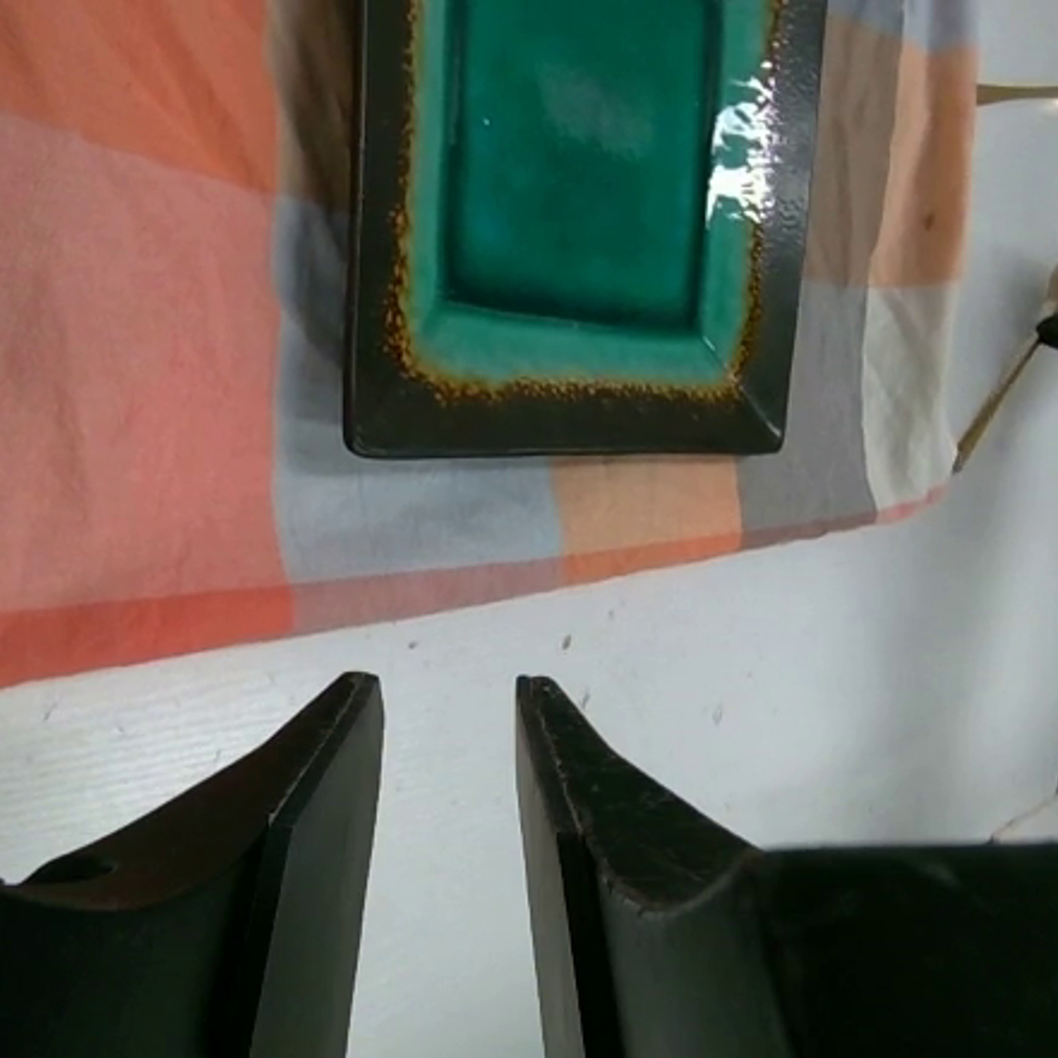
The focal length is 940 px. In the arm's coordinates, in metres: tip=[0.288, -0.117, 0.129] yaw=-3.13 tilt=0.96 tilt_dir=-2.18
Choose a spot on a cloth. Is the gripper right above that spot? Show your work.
Cloth: at (92, 469)
Where the gripper would land: (170, 599)
Error right in the picture ~ -0.017 m
Error up in the picture ~ 0.033 m
Picture right, in the arm's axes = (cos(yaw), sin(yaw)) = (cos(-3.13), sin(-3.13)) = (-1.000, -0.012)
Picture up, in the arm's axes = (-sin(yaw), cos(yaw)) = (0.012, -1.000)
Move = error right * picture right + error up * picture up = -0.017 * (-1.000, -0.012) + 0.033 * (0.012, -1.000) = (0.017, -0.033) m
Goal = tip + move = (0.288, -0.117) + (0.017, -0.033) = (0.305, -0.150) m
Length of the move = sqrt(0.017**2 + (-0.033)**2) = 0.037 m
Lined up (within 0.02 m)? 0.037 >= 0.02, so no
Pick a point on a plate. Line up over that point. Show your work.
Plate: at (576, 241)
Where the gripper would land: (170, 599)
Error right in the picture ~ 0.138 m
Error up in the picture ~ 0.102 m
Picture right, in the arm's axes = (cos(yaw), sin(yaw)) = (cos(-3.13), sin(-3.13)) = (-1.000, -0.012)
Picture up, in the arm's axes = (-sin(yaw), cos(yaw)) = (0.012, -1.000)
Move = error right * picture right + error up * picture up = 0.138 * (-1.000, -0.012) + 0.102 * (0.012, -1.000) = (-0.137, -0.104) m
Goal = tip + move = (0.288, -0.117) + (-0.137, -0.104) = (0.151, -0.221) m
Length of the move = sqrt((-0.137)**2 + (-0.104)**2) = 0.172 m
Lined up already (within 0.02 m)? 0.172 >= 0.02, so no
